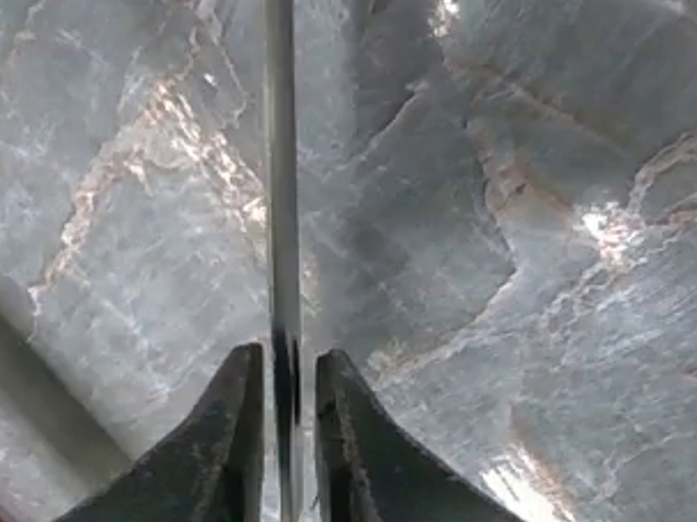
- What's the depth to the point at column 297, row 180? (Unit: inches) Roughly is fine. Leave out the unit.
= 7
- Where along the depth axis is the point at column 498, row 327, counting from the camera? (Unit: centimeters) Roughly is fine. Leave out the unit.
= 17
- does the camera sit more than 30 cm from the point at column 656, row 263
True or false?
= False
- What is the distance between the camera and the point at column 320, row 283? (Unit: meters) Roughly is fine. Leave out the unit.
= 0.18
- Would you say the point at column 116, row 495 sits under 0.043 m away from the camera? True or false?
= False
